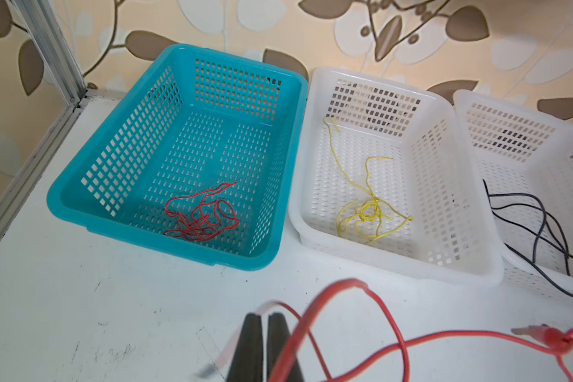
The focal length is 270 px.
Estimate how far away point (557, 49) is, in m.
0.470
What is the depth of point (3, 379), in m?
0.280
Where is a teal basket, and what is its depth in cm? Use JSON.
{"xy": [203, 126], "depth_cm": 51.5}
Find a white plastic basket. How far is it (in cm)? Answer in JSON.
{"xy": [397, 121], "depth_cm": 53.9}
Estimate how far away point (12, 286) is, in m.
0.327
